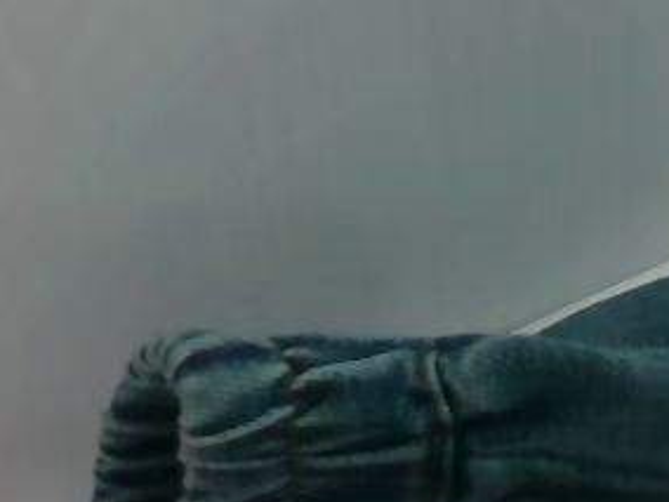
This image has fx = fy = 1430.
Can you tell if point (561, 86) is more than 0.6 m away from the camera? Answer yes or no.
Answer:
No
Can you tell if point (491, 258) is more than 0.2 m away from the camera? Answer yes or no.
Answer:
Yes
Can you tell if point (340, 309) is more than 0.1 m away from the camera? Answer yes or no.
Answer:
Yes
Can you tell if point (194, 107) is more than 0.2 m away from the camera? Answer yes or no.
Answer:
Yes
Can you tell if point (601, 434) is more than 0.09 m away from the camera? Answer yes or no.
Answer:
Yes
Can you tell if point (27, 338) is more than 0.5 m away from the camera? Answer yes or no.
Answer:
No
